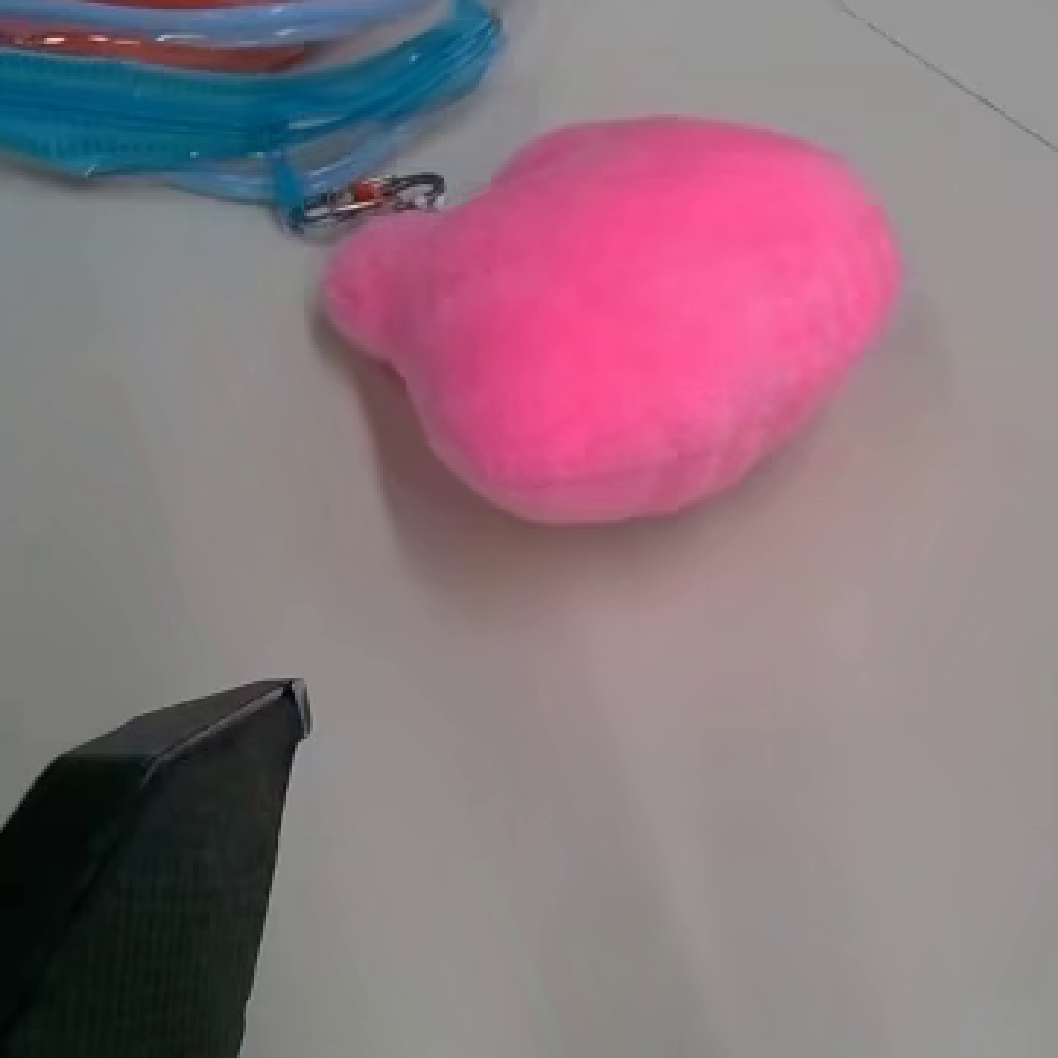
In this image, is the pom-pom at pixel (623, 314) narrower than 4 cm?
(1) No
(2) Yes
(1)
